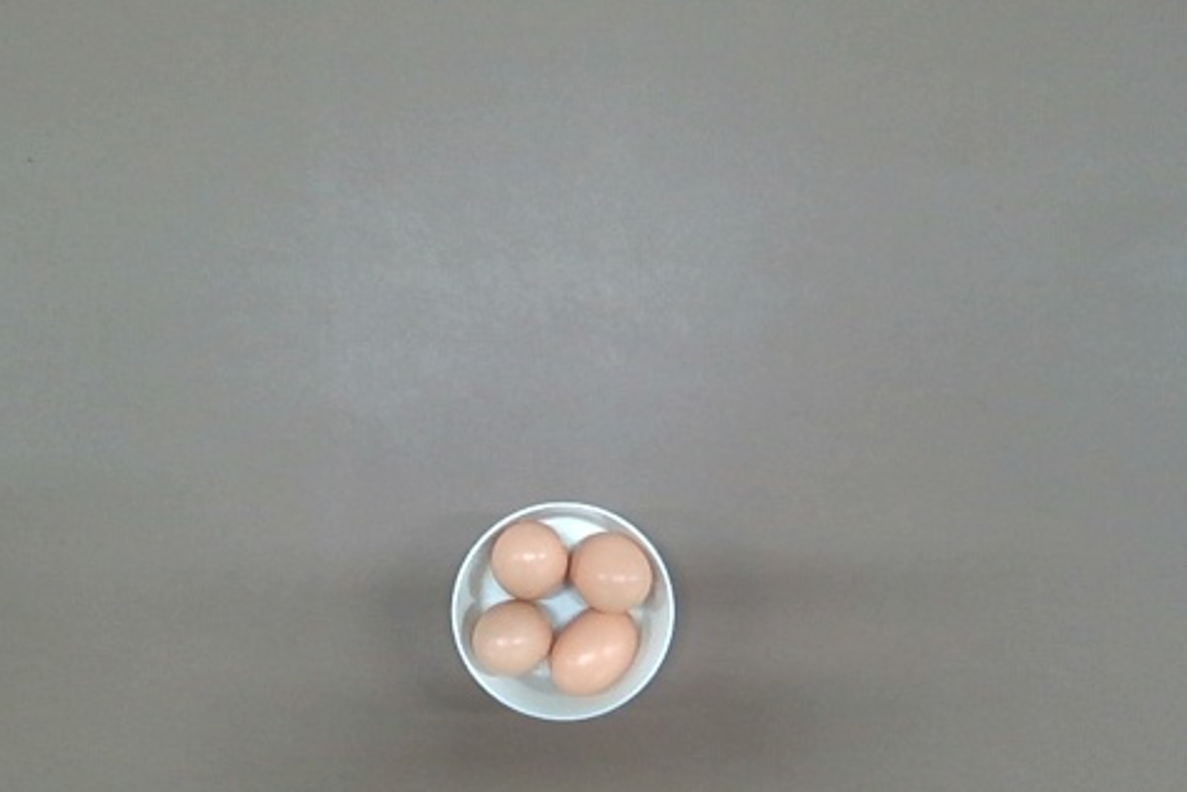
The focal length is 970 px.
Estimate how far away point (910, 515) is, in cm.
56.4
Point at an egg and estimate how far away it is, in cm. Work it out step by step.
Position in the image: (593, 650)
Edge pixels: (557, 687), (628, 617)
Span in the image = √((628 − 557)² + (687 − 617)²) = 100 px
Physical span ≈ 5.4 cm
Depth = focal length × physical span ÷ span in the image = 970 × 5.4 ÷ 100 = 52.4 cm
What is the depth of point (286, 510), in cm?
56.2
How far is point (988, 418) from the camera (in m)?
0.557
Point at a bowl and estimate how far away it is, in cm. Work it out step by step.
Position in the image: (528, 693)
Edge pixels: (485, 690), (640, 534)
Span in the image = √((640 − 485)² + (690 − 534)²) = 220 px
Physical span ≈ 12.0 cm
Depth = focal length × physical span ÷ span in the image = 970 × 12.0 ÷ 220 = 52.9 cm
